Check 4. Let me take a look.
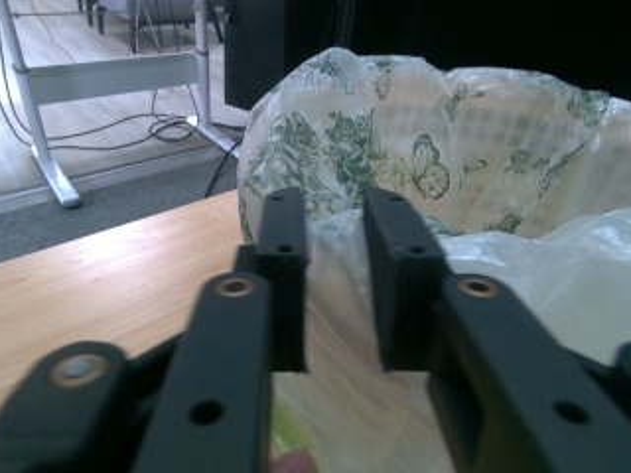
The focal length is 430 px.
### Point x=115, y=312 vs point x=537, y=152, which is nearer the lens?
Point x=537, y=152

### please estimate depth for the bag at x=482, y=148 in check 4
Approximately 27.6 cm

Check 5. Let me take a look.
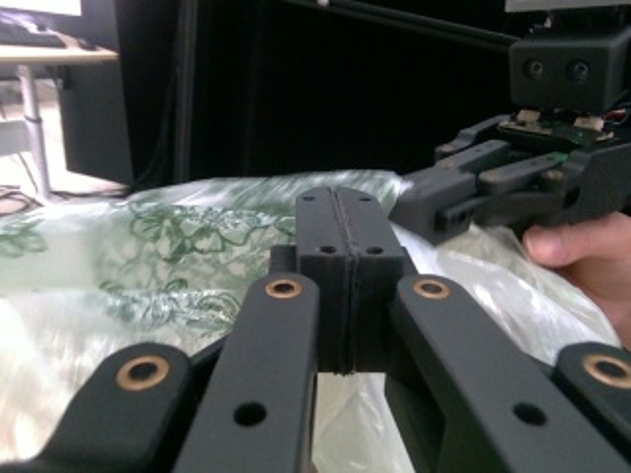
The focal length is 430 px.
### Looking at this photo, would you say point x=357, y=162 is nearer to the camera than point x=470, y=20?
No

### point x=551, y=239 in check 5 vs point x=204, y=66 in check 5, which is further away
Point x=204, y=66 in check 5

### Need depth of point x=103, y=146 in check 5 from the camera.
Approximately 188.8 cm

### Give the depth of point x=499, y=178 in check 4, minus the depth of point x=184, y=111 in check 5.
-129.7 cm

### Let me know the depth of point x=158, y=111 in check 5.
Approximately 176.5 cm

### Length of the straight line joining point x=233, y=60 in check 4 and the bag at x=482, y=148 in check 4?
Approximately 205.8 cm

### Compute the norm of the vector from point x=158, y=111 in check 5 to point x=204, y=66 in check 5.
Approximately 36.1 cm

